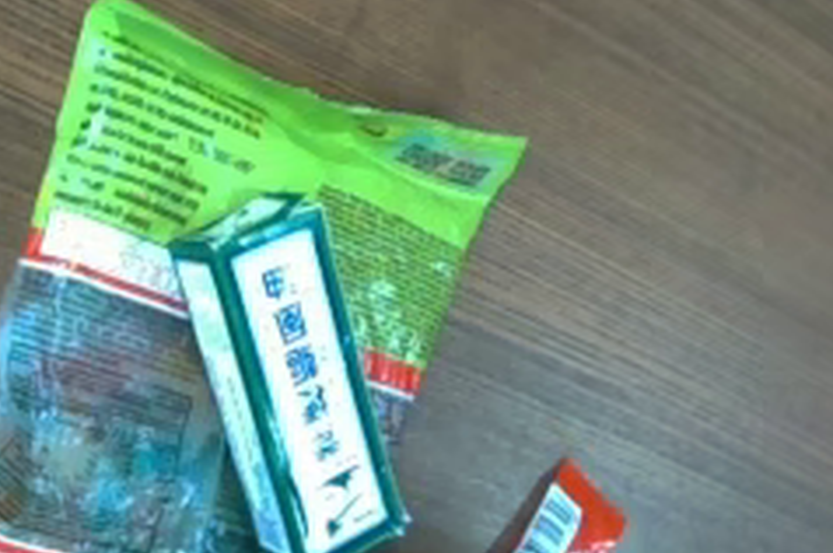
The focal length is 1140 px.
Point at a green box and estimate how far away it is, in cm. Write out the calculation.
Position in the image: (257, 271)
Opposite edges: (219, 408), (361, 369)
Apparent size = sqrt((361 - 219)**2 + (408 - 369)**2) = 147 px
True size ~ 3.8 cm
Depth = focal length * true size / apparent size = 1140 * 3.8 / 147 = 29.5 cm
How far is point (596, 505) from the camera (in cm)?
38.8
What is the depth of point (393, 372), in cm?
33.4
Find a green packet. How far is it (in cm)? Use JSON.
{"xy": [78, 537], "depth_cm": 28.2}
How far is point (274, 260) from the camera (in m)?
0.29
